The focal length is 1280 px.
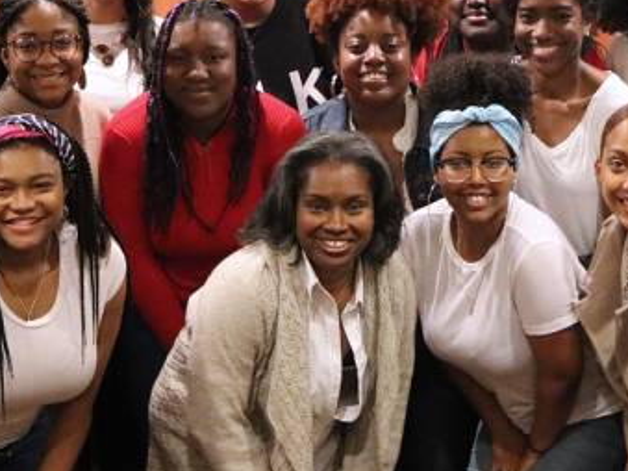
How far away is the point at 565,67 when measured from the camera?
9.74 ft

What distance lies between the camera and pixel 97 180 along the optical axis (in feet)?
9.71

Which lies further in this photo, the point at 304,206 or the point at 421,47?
the point at 421,47

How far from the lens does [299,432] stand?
2.59 metres

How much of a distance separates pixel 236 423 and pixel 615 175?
0.90m

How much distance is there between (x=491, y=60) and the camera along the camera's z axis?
2.82 m

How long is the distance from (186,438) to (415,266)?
0.61 metres

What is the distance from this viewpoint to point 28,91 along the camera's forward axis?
2.88 m

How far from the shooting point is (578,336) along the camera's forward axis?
2635mm

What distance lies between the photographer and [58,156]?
2.52 m

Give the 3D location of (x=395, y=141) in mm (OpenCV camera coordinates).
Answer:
(192, -220, 2995)

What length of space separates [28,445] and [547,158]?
4.26 feet

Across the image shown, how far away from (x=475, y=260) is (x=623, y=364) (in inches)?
14.5

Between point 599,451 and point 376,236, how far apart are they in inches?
25.6

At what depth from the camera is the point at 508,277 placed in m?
2.63

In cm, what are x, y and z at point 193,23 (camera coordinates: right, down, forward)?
(-27, -48, 286)

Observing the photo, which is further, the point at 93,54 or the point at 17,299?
the point at 93,54

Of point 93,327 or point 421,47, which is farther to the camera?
point 421,47

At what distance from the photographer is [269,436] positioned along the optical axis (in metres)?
2.64

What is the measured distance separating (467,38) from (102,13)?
94cm

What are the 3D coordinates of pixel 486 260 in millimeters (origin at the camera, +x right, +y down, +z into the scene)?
(357, 52, 2649)
